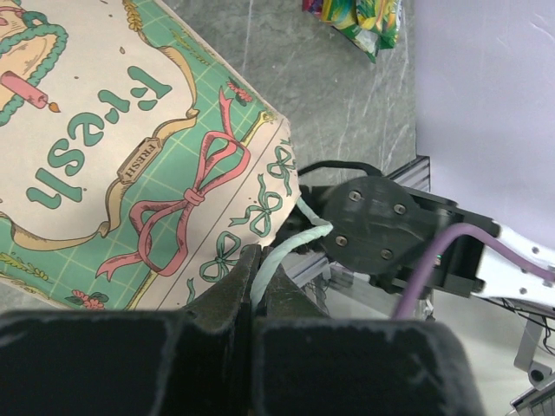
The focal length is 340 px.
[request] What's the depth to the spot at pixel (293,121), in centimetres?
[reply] 51.2 cm
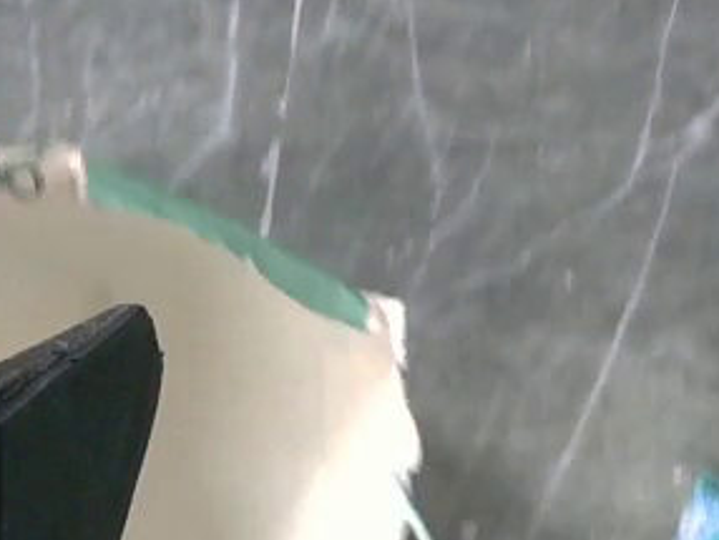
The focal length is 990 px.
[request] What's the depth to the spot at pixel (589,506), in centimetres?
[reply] 44.3 cm
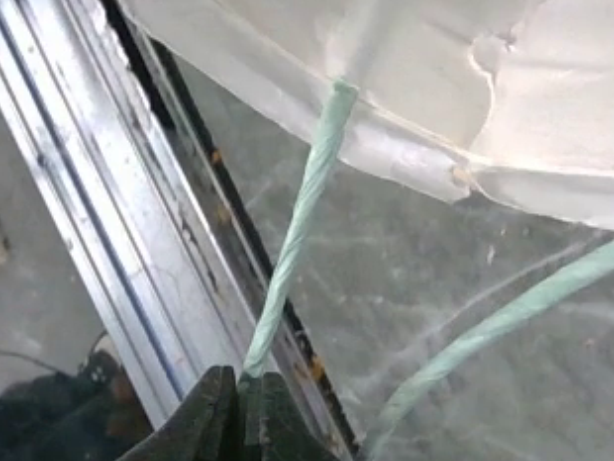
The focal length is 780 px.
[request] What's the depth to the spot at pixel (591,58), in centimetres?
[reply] 21.6 cm
